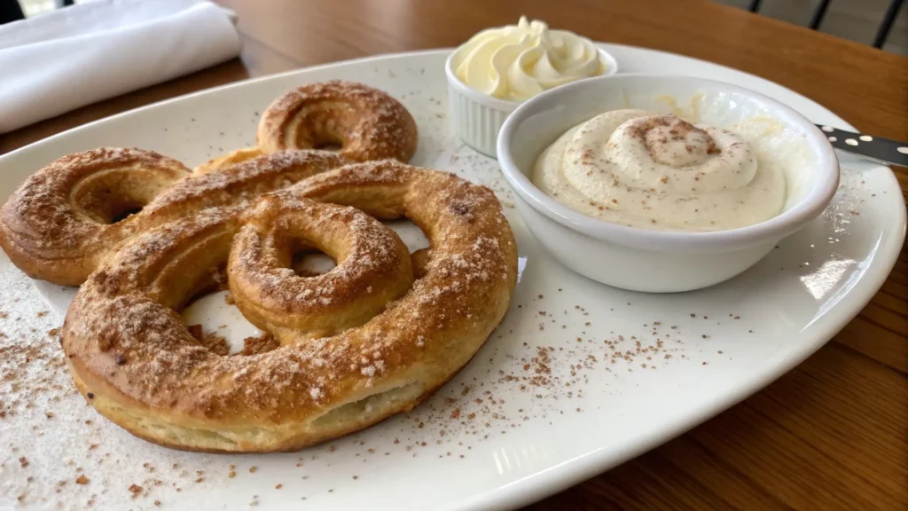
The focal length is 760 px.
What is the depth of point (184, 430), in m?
0.197
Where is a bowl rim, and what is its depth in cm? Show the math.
Location: (676, 239)
Edge pixels: (498, 162), (833, 192)
Size in pixels = √((833 − 498)² + (192 − 162)²) = 336 px
Physical size ≈ 10.1 cm
Distance from the camera = focal length × physical size ÷ size in pixels = 760 × 10.1 ÷ 336 = 22.8 cm
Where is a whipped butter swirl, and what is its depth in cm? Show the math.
Location: (660, 174)
Edge pixels: (536, 161), (784, 188)
Size in pixels = √((784 − 536)² + (188 − 161)²) = 249 px
Physical size ≈ 8.0 cm
Distance from the camera = focal length × physical size ÷ size in pixels = 760 × 8.0 ÷ 249 = 24.4 cm
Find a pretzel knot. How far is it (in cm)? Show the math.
Location: (309, 320)
Edge pixels: (74, 374), (513, 247)
Size in pixels = √((513 − 74)² + (374 − 247)²) = 457 px
Physical size ≈ 13.0 cm
Distance from the camera = focal length × physical size ÷ size in pixels = 760 × 13.0 ÷ 457 = 21.6 cm
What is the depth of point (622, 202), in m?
0.236
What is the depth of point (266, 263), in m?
0.230
